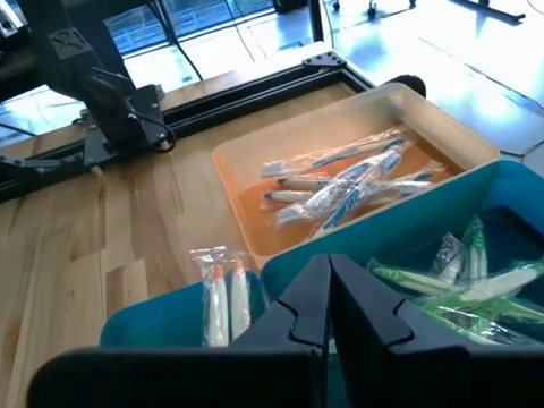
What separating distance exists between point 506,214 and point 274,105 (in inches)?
15.16

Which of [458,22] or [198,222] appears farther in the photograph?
[458,22]

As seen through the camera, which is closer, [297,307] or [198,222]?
[297,307]

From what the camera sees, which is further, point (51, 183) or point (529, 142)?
point (529, 142)

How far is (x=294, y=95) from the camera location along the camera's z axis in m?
0.60

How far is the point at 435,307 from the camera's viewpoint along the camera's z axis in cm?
27.4

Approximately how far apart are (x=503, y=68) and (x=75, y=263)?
2463 millimetres

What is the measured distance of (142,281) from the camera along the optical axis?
400mm

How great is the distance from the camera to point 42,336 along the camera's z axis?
0.38m

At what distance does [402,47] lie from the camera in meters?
2.55

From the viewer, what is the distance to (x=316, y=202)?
380 mm

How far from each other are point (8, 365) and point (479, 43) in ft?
9.38

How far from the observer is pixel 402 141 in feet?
1.44

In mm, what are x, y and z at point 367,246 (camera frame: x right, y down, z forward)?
(86, 38, 323)

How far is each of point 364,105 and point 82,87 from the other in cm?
37.0

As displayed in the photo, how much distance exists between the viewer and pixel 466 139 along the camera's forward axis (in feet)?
1.21

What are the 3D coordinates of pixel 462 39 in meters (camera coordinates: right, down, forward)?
(1.336, -1.155, 2.450)

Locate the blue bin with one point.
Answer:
(495,204)
